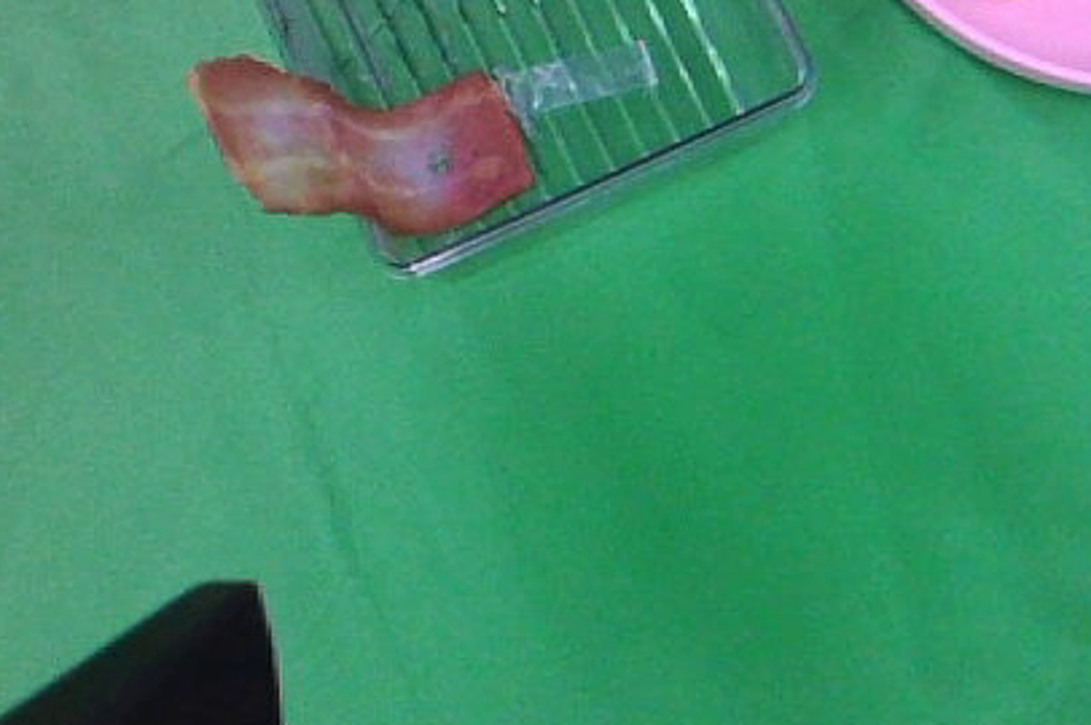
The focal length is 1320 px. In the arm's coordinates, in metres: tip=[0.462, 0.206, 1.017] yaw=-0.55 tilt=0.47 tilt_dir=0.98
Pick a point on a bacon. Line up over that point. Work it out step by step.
Bacon: pixel (364, 154)
Where the gripper would land: (690, 518)
Offset right in the picture ≈ -0.097 m
Offset up in the picture ≈ 0.105 m
Picture right, in the arm's axes = (cos(yaw), sin(yaw)) = (cos(-0.55), sin(-0.55)) = (0.853, -0.523)
Picture up, in the arm's axes = (-sin(yaw), cos(yaw)) = (0.523, 0.853)
Move = offset right * picture right + offset up * picture up = -0.097 * (0.853, -0.523) + 0.105 * (0.523, 0.853) = (-0.028, 0.140) m
Goal = tip + move = (0.462, 0.206) + (-0.028, 0.140) = (0.434, 0.346) m
Distance to move = sqrt((-0.028)^2 + 0.140^2) = 0.143 m
Lined up already (within 0.02 m)? 0.143 >= 0.02, so no
